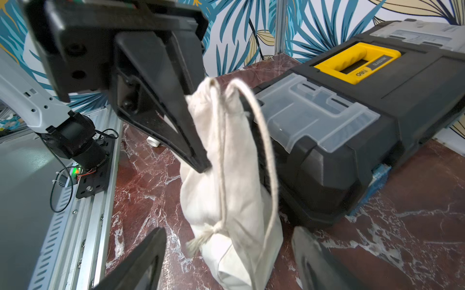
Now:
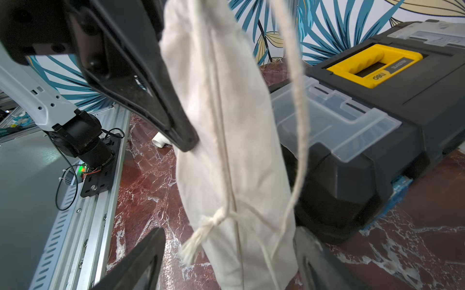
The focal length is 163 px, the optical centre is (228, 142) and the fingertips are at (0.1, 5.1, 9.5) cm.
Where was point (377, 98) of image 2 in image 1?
[359, 93]
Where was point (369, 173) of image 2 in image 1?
[351, 161]
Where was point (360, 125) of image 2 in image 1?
[344, 118]
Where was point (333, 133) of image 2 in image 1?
[320, 126]
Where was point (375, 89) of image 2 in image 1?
[358, 84]
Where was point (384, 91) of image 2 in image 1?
[365, 87]
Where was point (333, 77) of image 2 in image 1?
[319, 75]
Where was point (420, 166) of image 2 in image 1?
[397, 155]
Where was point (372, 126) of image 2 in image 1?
[354, 119]
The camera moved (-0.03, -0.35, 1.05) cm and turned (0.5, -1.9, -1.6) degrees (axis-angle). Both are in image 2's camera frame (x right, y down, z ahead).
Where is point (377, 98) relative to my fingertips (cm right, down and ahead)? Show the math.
Same point in image 1: (359, 93)
Lens distortion: small
Without the rotation = (359, 93) rotated by (-0.5, 1.9, 1.6) degrees = (369, 97)
Parallax in x = 369 - 377 = -8 px, too small to triangulate
Depth: about 19.6 cm
Right of the camera: about 18.0 cm
Down from the camera: about -4.9 cm
Offset = (right, down, depth) - fingertips = (18.0, -4.9, 19.6) - (0.1, 5.1, 9.5) = (17.9, -10.0, 10.1) cm
Is that point where the fingertips would close? no
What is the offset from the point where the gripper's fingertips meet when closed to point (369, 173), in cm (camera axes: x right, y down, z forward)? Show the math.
Same point in image 1: (351, 161)
Lens distortion: small
Without the rotation = (351, 161) rotated by (-0.5, 1.9, 1.6) degrees = (359, 167)
Parallax in x = 359 - 369 = -10 px
Pixels from centre = 359 - 228 = 131 px
Depth = (focal length * move right - pixels from centre * move ahead) / parallax = (163 * (-0.03) - 131 * 1.05) / (-10) = (-4.89 - 137.55) / (-10) = -142.44 / (-10) = 14.2 cm
Right of the camera: about 12.3 cm
Down from the camera: about 2.5 cm
Offset = (right, down, depth) - fingertips = (12.3, 2.5, 14.2) - (0.1, 5.1, 9.5) = (12.2, -2.6, 4.7) cm
Is that point where the fingertips would close? no
